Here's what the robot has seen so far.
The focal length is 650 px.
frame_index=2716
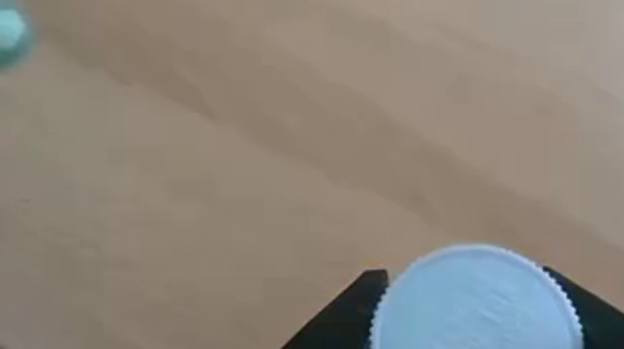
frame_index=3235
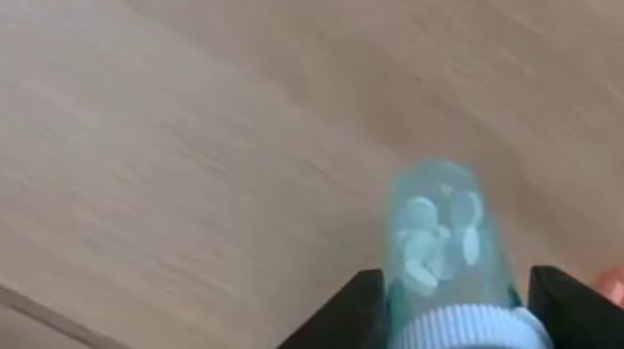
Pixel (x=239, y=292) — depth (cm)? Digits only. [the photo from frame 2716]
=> 15.6
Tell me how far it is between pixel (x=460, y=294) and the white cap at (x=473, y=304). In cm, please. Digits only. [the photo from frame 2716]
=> 0.2
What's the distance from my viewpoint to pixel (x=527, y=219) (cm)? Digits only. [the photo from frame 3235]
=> 14.6
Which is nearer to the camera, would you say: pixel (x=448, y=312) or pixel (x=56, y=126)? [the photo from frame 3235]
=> pixel (x=448, y=312)
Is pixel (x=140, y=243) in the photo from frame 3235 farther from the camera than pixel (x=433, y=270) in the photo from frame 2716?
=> Yes.
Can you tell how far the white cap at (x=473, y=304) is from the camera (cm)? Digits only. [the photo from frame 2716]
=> 8.0
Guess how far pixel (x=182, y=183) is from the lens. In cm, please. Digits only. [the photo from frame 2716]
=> 17.8
